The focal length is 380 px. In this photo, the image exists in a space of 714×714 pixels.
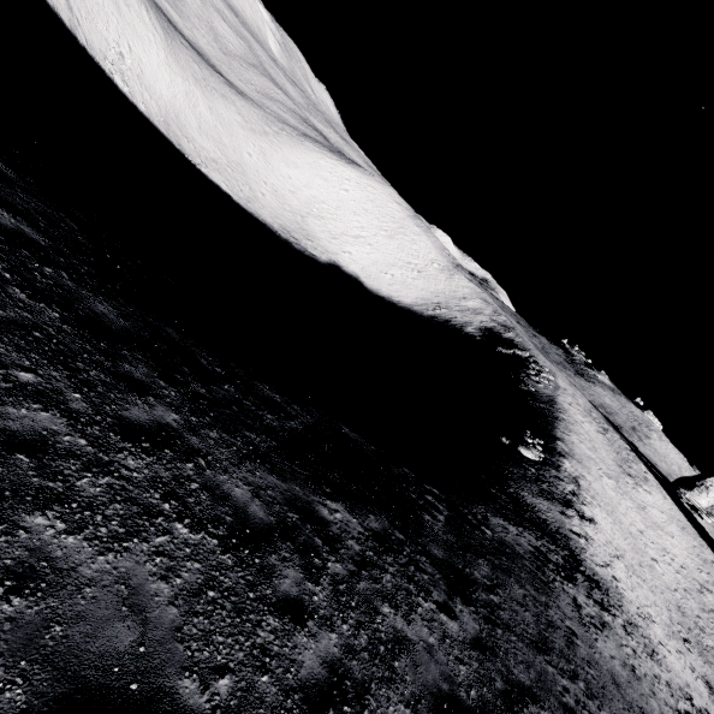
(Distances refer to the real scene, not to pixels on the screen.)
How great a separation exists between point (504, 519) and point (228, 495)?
53.8 ft

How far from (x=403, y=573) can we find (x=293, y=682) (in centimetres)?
430

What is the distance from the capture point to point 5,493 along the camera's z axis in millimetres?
3694

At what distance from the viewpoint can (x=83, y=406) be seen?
5.04 metres

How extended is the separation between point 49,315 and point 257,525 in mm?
4433

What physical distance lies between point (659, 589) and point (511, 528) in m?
30.7

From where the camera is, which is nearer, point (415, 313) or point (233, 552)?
point (233, 552)

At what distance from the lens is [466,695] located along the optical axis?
735cm

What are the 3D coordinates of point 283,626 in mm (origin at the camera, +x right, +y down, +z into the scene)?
(-959, 3521, 5169)

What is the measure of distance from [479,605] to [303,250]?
64.1 metres

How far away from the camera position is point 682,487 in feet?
213

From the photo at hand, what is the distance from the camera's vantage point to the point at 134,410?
570 cm

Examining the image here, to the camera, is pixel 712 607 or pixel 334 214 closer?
pixel 712 607

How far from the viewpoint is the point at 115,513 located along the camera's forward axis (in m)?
4.42

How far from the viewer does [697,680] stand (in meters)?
25.9

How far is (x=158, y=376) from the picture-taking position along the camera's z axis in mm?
6770

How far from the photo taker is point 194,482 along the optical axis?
5675 mm

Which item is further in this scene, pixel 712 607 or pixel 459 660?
pixel 712 607

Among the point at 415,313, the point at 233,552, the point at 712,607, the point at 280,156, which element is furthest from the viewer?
the point at 280,156

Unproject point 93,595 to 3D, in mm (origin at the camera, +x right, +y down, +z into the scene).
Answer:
(-2458, 2217, 3700)

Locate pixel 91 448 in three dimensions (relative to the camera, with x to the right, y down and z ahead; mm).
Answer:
(-3192, 1096, 4727)

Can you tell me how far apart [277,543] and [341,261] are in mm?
69871

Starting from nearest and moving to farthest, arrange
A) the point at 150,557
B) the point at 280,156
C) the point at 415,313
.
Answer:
1. the point at 150,557
2. the point at 415,313
3. the point at 280,156
